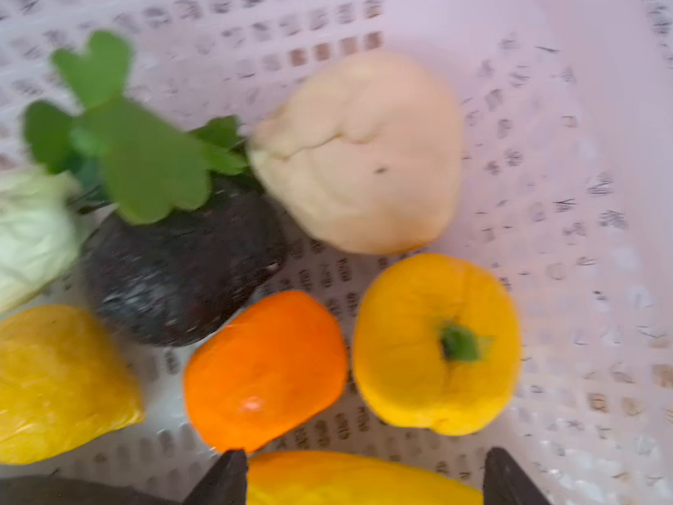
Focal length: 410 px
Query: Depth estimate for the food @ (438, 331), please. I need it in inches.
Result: 5.5
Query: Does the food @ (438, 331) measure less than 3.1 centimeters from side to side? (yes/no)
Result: no
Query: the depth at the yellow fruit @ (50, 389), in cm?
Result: 14.4
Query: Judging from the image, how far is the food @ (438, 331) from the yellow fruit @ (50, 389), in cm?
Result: 13.8
